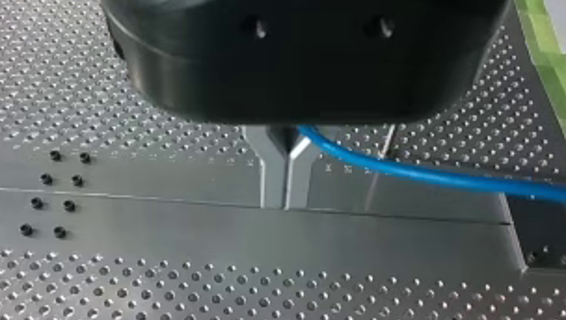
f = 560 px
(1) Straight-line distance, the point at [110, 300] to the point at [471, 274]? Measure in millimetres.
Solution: approximately 313 millimetres
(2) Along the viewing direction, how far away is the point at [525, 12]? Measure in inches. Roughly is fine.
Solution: approximately 31 inches
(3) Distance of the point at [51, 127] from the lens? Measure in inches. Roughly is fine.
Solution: approximately 23 inches
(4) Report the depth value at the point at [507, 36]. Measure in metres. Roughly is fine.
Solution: approximately 0.75 metres
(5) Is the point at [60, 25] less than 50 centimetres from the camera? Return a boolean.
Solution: false
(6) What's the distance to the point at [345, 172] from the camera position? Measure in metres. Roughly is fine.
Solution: approximately 0.58 metres
